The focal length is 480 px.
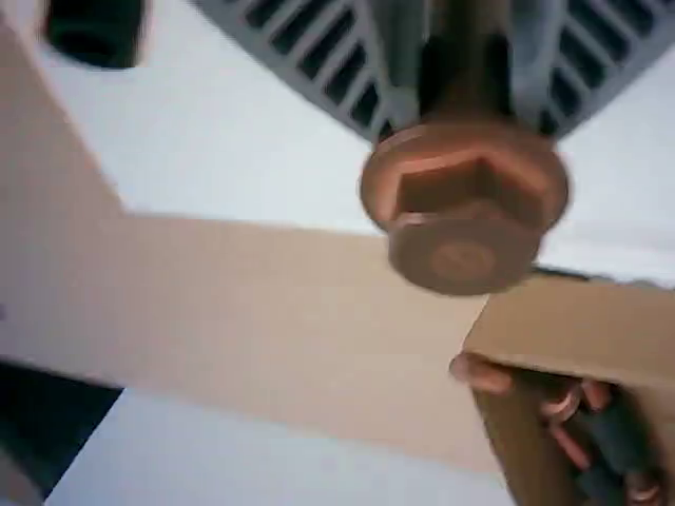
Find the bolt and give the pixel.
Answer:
(464,206)

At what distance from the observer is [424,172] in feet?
0.265
